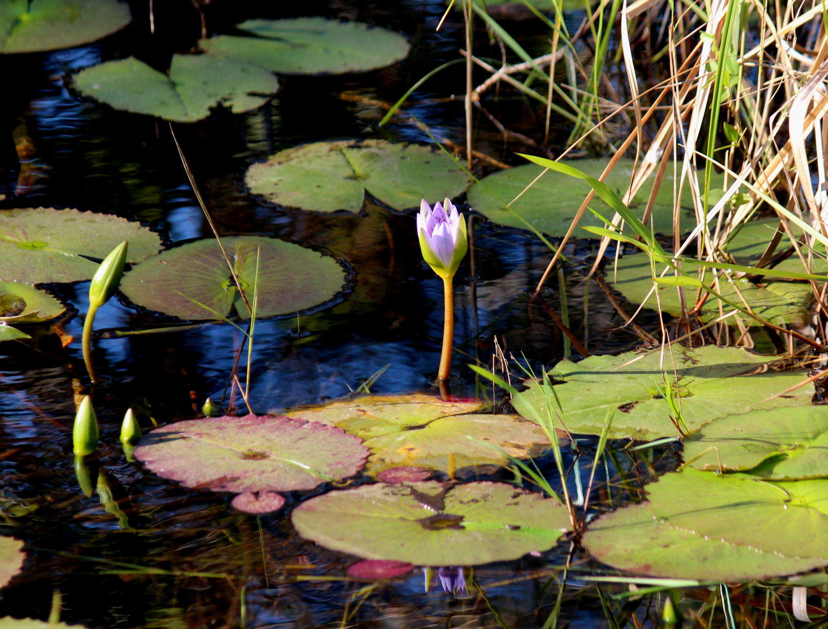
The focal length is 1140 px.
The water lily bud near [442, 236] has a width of 1.8 inches.
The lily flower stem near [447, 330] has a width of 0.4 inches.
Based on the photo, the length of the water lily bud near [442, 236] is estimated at 3.0 inches.
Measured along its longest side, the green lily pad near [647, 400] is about 11.6 inches.
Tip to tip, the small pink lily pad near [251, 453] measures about 8.4 inches.
